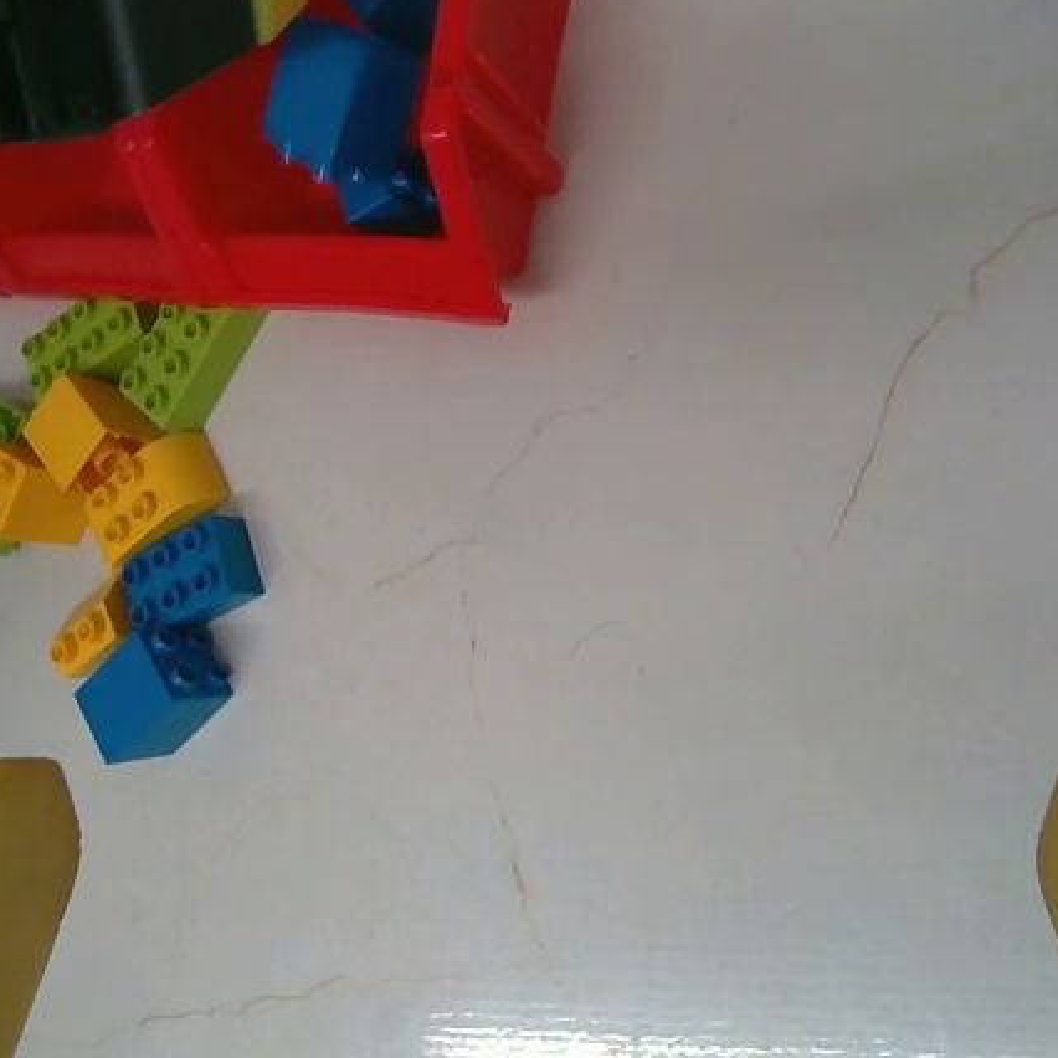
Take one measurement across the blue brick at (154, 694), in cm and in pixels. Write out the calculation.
Physical span ≈ 4.1 cm
Edge pixels: (113, 653), (192, 732)
Span in pixels = √((192 - 113)² + (732 - 653)²) = 112 px
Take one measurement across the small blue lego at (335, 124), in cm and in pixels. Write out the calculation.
Physical span ≈ 4.7 cm
Edge pixels: (322, 180), (359, 30)
Span in pixels = √((359 - 322)² + (180 - 30)²) = 154 px
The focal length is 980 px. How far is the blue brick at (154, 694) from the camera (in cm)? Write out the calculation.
Distance from the camera = focal length × physical span / span in pixels = 980 × 4.1 / 112 = 35.9 cm
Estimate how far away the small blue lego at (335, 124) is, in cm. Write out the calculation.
Distance from the camera = focal length × physical span / span in pixels = 980 × 4.7 / 154 = 29.9 cm
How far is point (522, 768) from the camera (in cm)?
31.4
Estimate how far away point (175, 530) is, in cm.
37.9
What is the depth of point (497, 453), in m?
0.335
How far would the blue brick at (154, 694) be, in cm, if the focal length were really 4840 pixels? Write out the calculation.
Distance from the camera = focal length × physical span / span in pixels = 4840 × 4.1 / 112 = 177.2 cm
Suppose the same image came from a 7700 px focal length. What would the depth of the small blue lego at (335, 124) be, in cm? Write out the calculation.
Distance from the camera = focal length × physical span / span in pixels = 7700 × 4.7 / 154 = 235.0 cm
